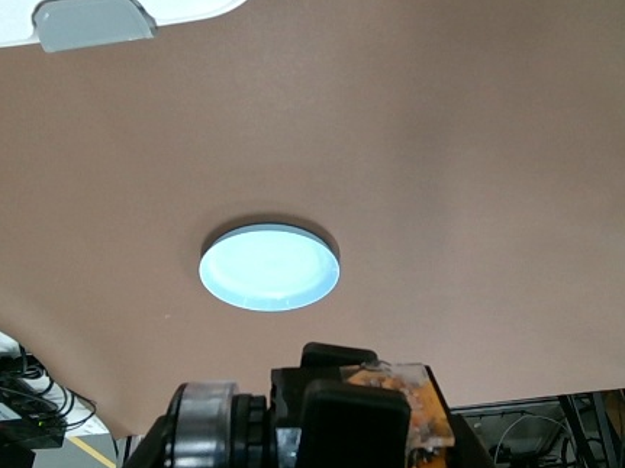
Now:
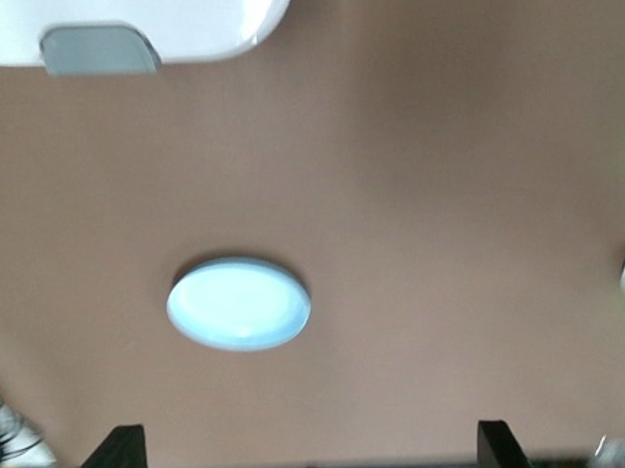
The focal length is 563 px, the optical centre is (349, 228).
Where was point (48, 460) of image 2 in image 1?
[104, 430]
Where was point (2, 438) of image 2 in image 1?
[60, 411]
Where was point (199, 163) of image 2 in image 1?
[213, 129]
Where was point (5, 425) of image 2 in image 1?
[60, 399]
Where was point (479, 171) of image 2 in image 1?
[501, 111]
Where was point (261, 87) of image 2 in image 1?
[267, 44]
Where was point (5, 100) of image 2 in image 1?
[13, 85]
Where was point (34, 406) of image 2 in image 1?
[82, 380]
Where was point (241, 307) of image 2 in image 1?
[272, 270]
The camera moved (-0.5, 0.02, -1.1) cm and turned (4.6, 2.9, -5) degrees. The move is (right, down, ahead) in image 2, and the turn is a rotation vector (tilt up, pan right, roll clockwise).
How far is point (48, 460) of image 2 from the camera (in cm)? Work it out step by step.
Match in image 1: (104, 430)
Lens distortion: small
With the camera's turn undone = (104, 430) rotated by (-4.6, -2.9, 5) degrees = (41, 463)
Disparity in x = 41 - 48 = -7 px, too small to triangulate
Estimated depth ≈ 113.9 cm
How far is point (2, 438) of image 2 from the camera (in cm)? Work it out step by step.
Match in image 1: (60, 411)
Lens distortion: small
With the camera's turn undone = (60, 411) rotated by (-4.6, -2.9, 5) degrees = (-4, 440)
Disparity in x = -4 - 2 = -6 px, too small to triangulate
Estimated depth ≈ 104.1 cm
